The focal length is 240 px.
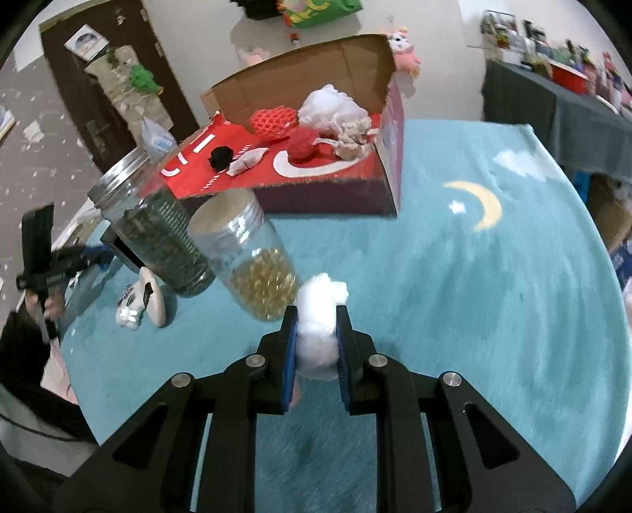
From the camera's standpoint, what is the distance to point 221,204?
0.12 metres

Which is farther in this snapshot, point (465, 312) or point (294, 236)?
point (294, 236)

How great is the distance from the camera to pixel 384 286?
15.0cm

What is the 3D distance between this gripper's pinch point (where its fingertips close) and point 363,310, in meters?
0.03

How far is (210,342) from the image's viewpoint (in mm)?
158

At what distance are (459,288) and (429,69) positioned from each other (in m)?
1.19

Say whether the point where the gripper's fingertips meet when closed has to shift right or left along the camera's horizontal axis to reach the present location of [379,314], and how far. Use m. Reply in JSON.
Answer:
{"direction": "right", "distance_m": 0.038}

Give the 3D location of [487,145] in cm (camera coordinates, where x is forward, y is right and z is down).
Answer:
(22.3, 21.3, -13.1)

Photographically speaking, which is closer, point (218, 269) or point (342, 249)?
point (218, 269)

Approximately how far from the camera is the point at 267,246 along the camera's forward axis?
127 millimetres

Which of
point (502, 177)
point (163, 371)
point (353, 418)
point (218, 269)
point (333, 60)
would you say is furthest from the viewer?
point (333, 60)

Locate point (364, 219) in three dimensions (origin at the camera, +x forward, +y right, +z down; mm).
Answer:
(196, 41, -26)

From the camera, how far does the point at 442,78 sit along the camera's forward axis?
2.652ft

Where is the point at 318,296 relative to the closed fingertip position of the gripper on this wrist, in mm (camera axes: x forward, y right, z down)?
(-22, 1, -16)

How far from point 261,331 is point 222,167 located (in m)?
0.30

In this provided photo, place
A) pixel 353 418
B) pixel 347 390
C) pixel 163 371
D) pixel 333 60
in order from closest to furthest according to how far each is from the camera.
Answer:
pixel 347 390, pixel 353 418, pixel 163 371, pixel 333 60

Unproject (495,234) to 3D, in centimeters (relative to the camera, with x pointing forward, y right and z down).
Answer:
(14.5, 13.6, -1.3)

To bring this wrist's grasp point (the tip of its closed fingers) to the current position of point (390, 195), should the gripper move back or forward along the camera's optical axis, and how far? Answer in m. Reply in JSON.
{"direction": "forward", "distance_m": 0.038}

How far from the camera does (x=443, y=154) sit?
0.758 feet

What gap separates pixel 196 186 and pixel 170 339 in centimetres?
26.6

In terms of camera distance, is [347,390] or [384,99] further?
[384,99]

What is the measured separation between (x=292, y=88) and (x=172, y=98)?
1484 mm

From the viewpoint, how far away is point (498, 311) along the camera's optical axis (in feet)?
0.36

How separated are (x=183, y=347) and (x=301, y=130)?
11.04 inches

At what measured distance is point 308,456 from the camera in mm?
92

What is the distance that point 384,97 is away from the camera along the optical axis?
317mm

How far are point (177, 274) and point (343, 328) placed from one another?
0.482 feet
